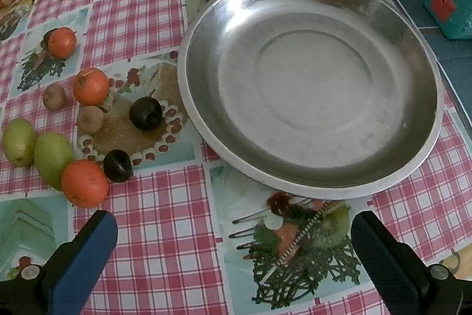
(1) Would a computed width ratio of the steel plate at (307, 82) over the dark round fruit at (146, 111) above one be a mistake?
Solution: No
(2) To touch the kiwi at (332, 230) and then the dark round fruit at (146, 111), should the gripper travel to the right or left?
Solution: Left
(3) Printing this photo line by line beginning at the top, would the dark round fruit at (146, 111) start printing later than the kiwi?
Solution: No
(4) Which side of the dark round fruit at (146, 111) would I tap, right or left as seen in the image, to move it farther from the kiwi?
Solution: Right
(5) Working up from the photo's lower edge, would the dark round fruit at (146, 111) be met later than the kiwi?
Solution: Yes
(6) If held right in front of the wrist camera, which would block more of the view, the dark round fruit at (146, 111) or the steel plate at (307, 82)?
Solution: The steel plate
